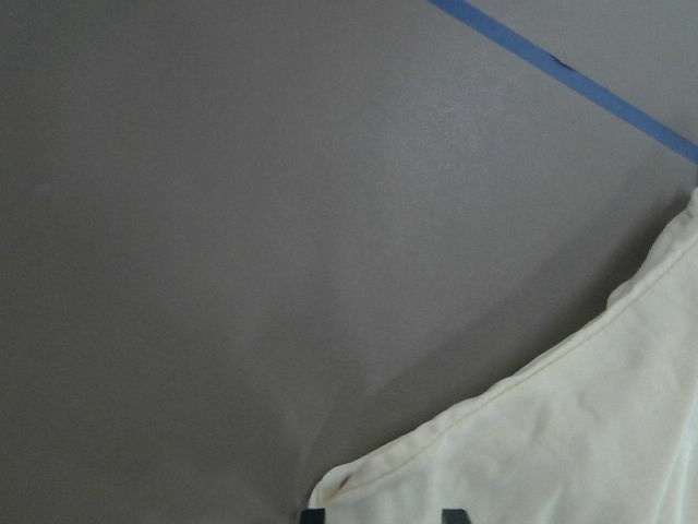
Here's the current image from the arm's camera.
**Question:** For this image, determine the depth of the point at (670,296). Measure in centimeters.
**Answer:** around 22.2 cm

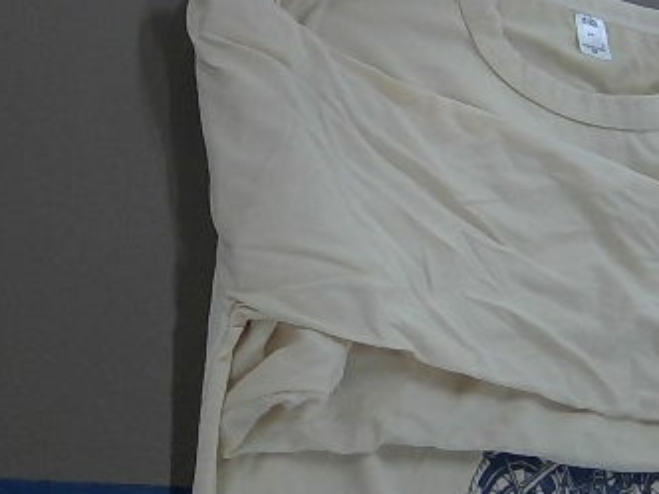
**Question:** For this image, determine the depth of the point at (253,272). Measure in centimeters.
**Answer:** around 35.4 cm

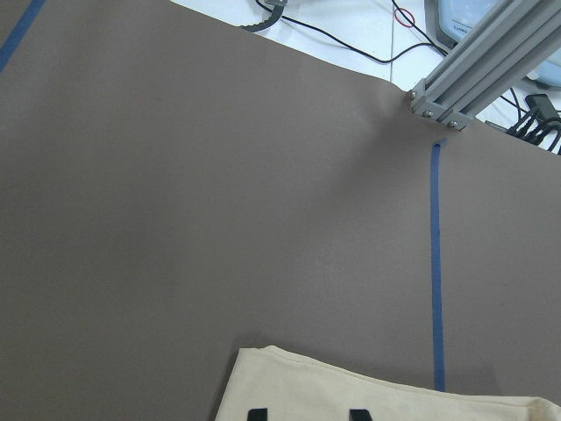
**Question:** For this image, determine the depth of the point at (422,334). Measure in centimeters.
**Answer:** around 34.1 cm

